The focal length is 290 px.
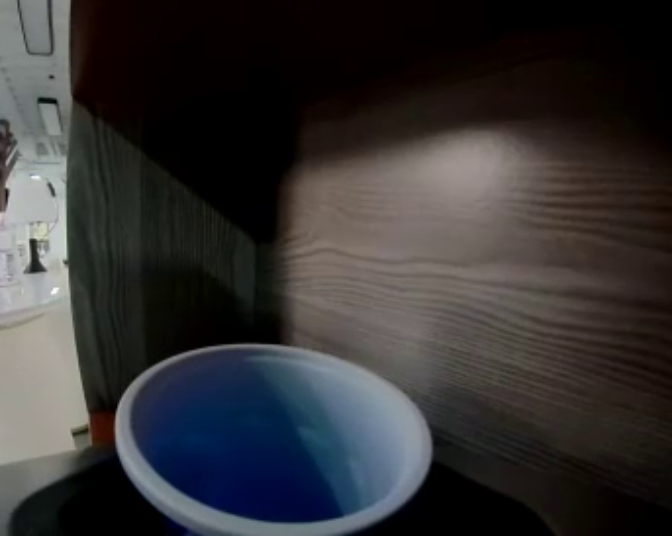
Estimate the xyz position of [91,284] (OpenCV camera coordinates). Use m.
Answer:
(-0.148, 0.007, 0.140)

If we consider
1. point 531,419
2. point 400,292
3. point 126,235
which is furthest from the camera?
point 126,235

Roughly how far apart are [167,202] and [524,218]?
0.19 metres

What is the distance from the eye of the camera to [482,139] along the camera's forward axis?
0.11 meters

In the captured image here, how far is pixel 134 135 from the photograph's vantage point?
0.494 feet

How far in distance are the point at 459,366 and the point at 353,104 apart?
0.14 metres

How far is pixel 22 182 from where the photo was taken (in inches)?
27.64

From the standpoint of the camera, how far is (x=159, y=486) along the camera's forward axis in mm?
39

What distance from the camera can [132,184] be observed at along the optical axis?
6.06 inches

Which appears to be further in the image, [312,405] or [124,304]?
[124,304]

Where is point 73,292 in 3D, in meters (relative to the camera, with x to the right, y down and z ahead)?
(-0.156, 0.011, 0.133)

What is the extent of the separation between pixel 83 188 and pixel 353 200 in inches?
6.21

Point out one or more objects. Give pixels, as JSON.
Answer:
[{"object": "blue cup", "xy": [271, 464]}]

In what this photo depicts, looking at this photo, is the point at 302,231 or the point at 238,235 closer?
the point at 302,231

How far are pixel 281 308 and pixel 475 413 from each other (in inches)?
5.37

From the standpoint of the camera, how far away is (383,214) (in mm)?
141

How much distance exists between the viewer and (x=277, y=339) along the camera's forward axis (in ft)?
0.67

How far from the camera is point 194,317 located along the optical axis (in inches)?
7.53
